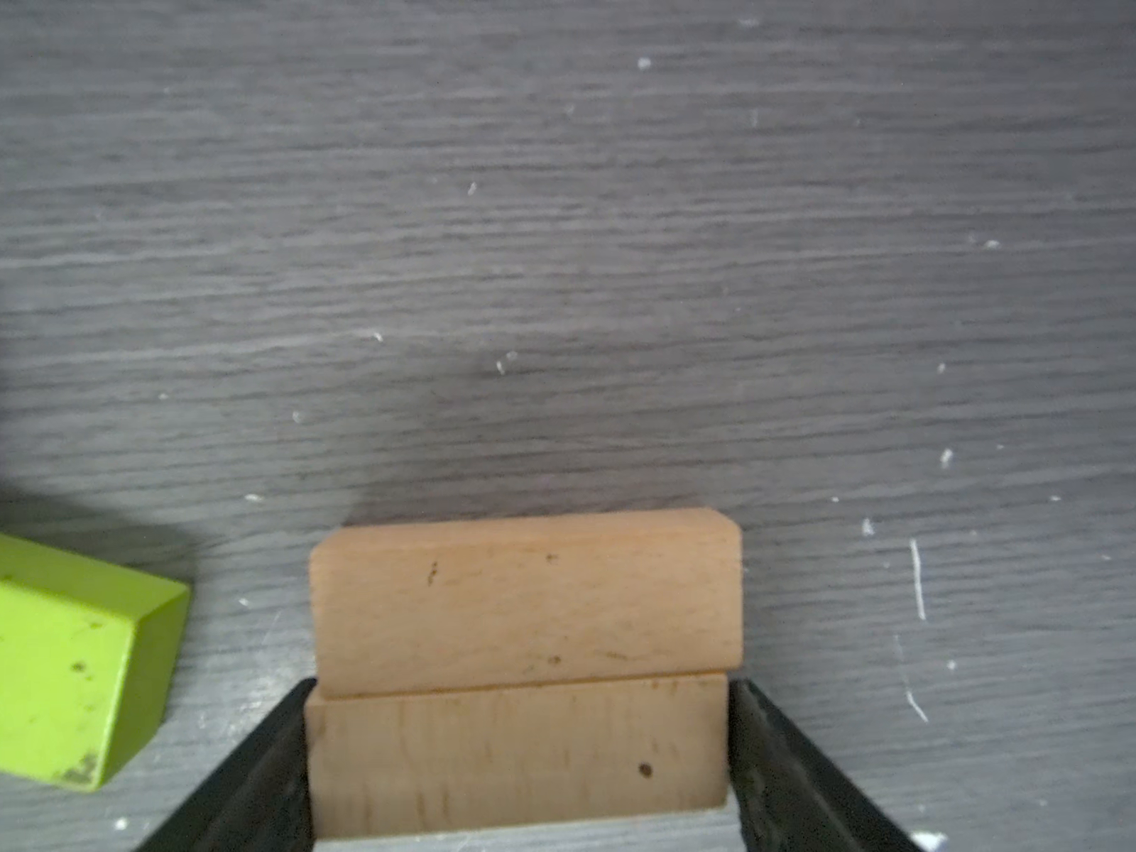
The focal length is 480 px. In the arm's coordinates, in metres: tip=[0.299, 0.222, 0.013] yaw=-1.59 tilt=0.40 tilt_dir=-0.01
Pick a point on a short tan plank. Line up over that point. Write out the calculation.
Short tan plank: at (446, 761)
Spot straight below the gripper: (539, 700)
Gap right in the picture ≈ -0.016 m
Gap up in the picture ≈ -0.001 m
Picture right, in the arm's axes = (cos(yaw), sin(yaw)) = (cos(-1.59), sin(-1.59)) = (-0.019, -1.000)
Picture up, in the arm's axes = (-sin(yaw), cos(yaw)) = (1.000, -0.019)
Move = gap right × picture right + gap up × picture up = -0.016 × (-0.019, -1.000) + (-0.001) × (1.000, -0.019) = (-0.001, 0.016) m
Goal = tip + move = (0.299, 0.222) + (-0.001, 0.016) = (0.298, 0.238) m
Length of the move = √((-0.001)² + 0.016²) = 0.016 m
Lined up already (within 0.02 m)? 0.016 < 0.02, so yes
